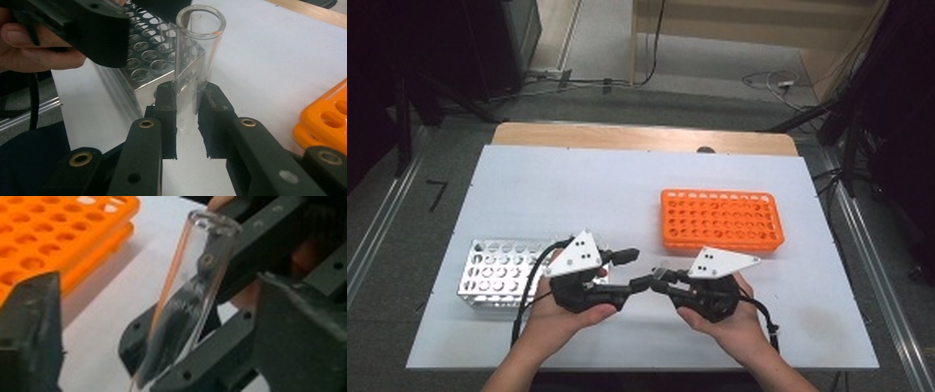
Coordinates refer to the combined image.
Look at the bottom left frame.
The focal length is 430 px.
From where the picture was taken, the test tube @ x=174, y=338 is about 13 cm away.
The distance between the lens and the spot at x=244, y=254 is 16 cm.
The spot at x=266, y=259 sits 17 cm from the camera.
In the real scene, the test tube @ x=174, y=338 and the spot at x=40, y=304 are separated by 5 cm, point to point.
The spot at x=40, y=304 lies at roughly 9 cm from the camera.
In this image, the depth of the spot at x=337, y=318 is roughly 8 cm.
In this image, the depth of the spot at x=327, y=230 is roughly 17 cm.
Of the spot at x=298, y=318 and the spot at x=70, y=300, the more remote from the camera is the spot at x=70, y=300.
